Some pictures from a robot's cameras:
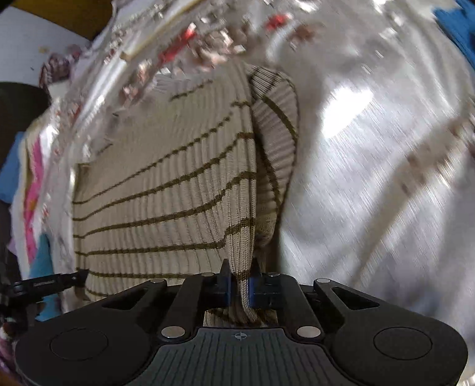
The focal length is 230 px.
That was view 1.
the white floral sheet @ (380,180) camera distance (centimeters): 12.8
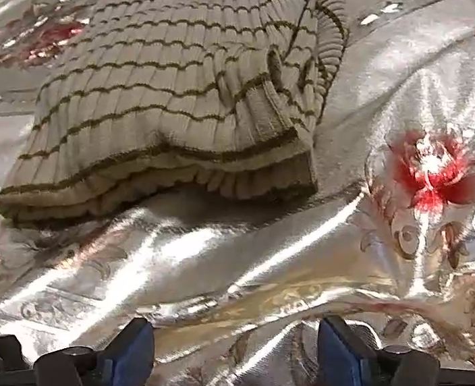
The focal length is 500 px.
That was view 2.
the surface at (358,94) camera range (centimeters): 29.4
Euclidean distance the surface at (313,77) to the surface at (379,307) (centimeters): 15.9
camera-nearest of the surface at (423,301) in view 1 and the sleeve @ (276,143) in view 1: surface at (423,301) in view 1
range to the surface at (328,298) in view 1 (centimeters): 7.0
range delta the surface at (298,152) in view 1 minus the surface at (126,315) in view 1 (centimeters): 9.6
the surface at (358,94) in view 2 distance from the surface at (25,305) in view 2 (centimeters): 21.8
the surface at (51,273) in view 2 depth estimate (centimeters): 22.0
